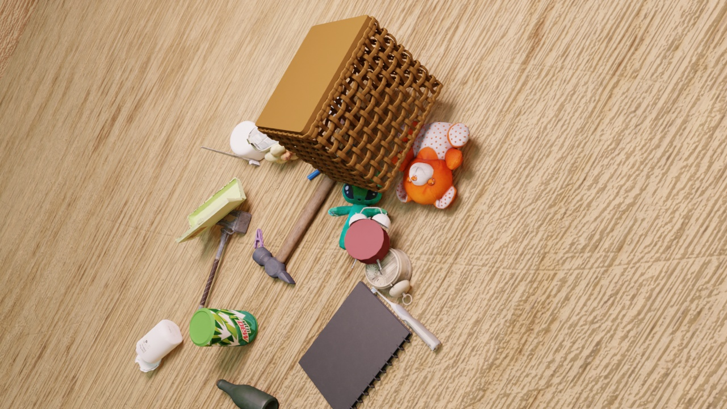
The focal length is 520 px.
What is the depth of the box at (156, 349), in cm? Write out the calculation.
Edges: (136, 363), (176, 324)
Physical span across the line of sight: about 14.5 cm
Span in pixels = sqrt((176 - 136)^2 + (363 - 324)^2) = 56 px
Distance = focal length * physical span / span in pixels = 520 * 14.5 / 56 = 134.6 cm
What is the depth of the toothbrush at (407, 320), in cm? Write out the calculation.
Edges: (372, 287), (436, 349)
Physical span across the line of sight: about 17.5 cm
Span in pixels = sqrt((436 - 372)^2 + (349 - 287)^2) = 89 px
Distance = focal length * physical span / span in pixels = 520 * 17.5 / 89 = 102.2 cm
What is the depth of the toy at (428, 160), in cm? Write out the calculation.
Edges: (442, 121), (423, 205)
Physical span across the line of sight: about 16.9 cm
Span in pixels = sqrt((442 - 423)^2 + (205 - 121)^2) = 86 px
Distance = focal length * physical span / span in pixels = 520 * 16.9 / 86 = 102.2 cm
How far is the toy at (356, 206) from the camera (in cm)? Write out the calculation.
Edges: (338, 246), (384, 209)
Physical span across the line of sight: about 12.6 cm
Span in pixels = sqrt((384 - 338)^2 + (246 - 209)^2) = 59 px
Distance = focal length * physical span / span in pixels = 520 * 12.6 / 59 = 111.1 cm
